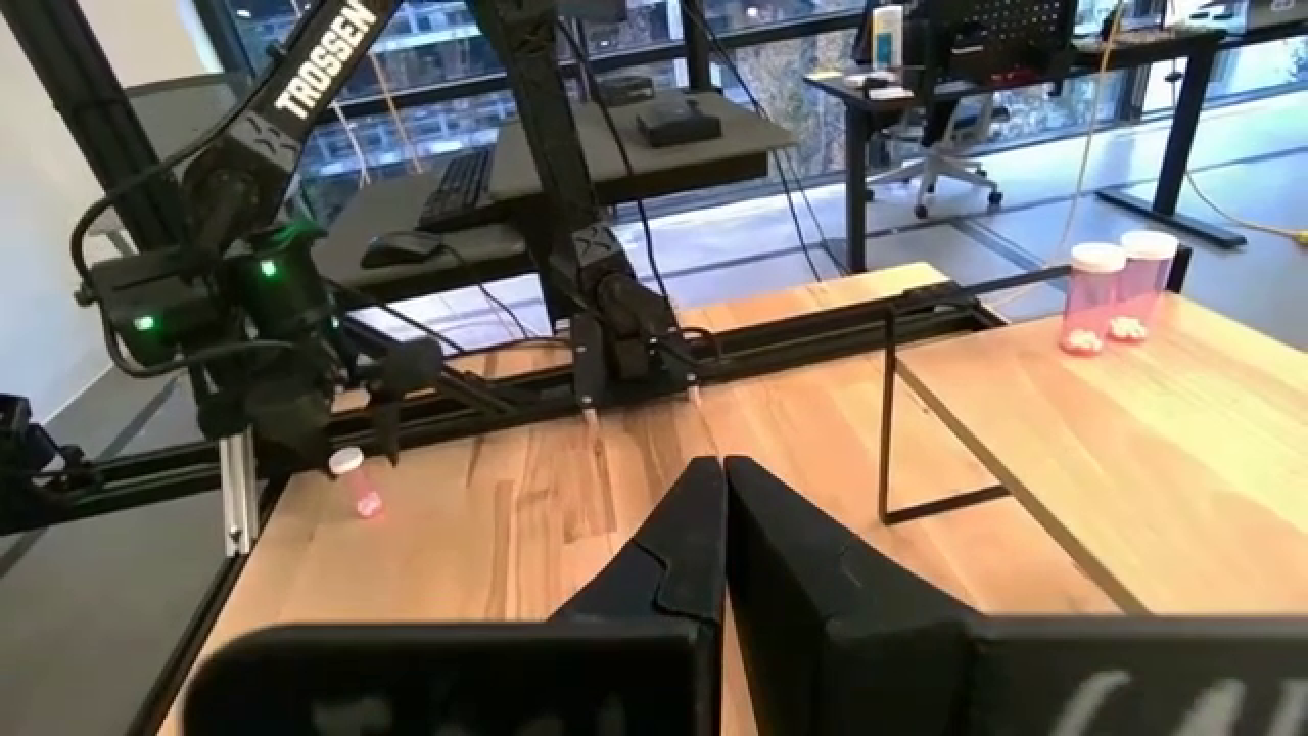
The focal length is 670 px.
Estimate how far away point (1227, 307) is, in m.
2.148
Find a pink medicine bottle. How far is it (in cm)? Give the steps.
Location: (1096, 256)
Edges: (1084, 354), (1100, 244)
Size in pixels = √((1100 − 1084)² + (354 − 244)²) = 111 px
Actual size ≈ 6.4 cm
Distance from the camera = focal length × actual size ÷ size in pixels = 670 × 6.4 ÷ 111 = 38.6 cm
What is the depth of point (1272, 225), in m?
2.530
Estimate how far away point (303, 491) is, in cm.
62.2
